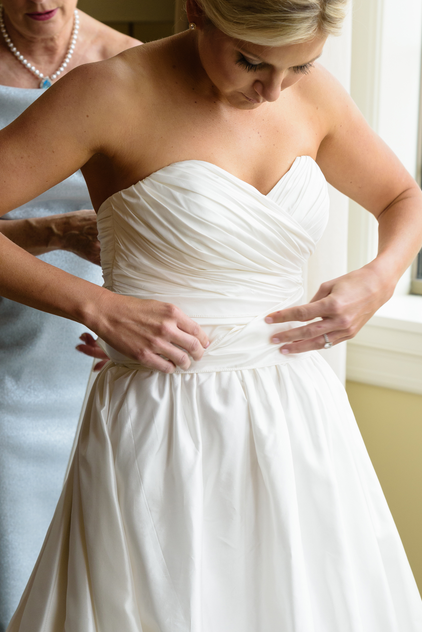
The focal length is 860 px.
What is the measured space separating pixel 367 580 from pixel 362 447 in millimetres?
225

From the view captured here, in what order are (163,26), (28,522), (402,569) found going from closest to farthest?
(402,569)
(28,522)
(163,26)

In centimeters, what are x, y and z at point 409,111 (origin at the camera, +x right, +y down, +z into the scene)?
(58, -60, 248)

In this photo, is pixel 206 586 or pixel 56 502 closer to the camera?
pixel 206 586

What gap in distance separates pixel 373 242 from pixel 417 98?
48 cm

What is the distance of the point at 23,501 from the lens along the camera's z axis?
209 cm

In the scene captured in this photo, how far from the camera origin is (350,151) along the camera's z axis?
61.7 inches

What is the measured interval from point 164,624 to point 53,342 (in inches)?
38.3

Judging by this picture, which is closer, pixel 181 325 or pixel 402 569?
pixel 181 325

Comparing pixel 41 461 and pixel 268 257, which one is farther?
pixel 41 461

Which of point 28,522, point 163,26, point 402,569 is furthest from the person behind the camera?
point 163,26

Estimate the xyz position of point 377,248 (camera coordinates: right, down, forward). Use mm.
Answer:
(409, -166, 2106)

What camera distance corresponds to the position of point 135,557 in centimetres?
131

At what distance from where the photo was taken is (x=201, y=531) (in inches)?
51.8

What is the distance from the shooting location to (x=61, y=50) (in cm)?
203

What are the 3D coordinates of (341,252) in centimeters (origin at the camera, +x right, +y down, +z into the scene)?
(34, -16, 221)

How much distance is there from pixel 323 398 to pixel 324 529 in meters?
0.21

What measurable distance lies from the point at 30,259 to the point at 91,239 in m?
0.47

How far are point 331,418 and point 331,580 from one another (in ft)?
0.84

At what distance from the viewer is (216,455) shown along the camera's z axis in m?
1.34

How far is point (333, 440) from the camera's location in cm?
146

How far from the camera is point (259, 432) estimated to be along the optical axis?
1.35 meters

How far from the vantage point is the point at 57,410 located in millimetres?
2160
